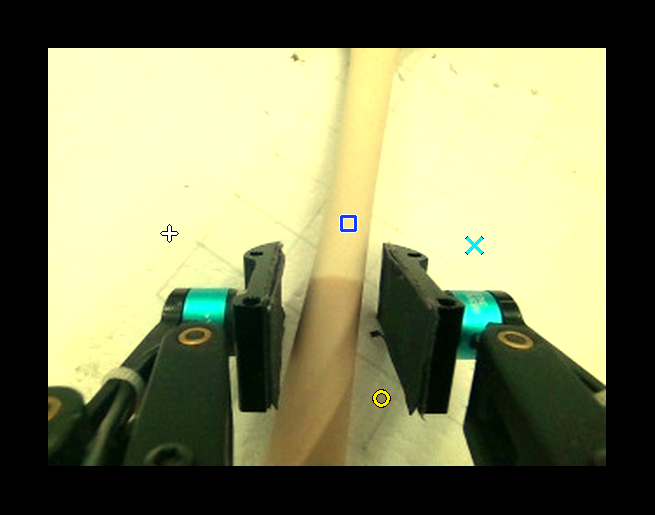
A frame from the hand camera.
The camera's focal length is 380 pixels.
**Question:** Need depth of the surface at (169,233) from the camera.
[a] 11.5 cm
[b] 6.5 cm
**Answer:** [a] 11.5 cm

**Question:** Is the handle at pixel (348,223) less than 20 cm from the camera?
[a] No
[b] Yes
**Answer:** [b] Yes

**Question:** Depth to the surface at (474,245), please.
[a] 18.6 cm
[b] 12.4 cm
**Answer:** [b] 12.4 cm

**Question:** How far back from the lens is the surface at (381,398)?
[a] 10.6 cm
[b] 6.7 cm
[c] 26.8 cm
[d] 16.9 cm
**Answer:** [a] 10.6 cm

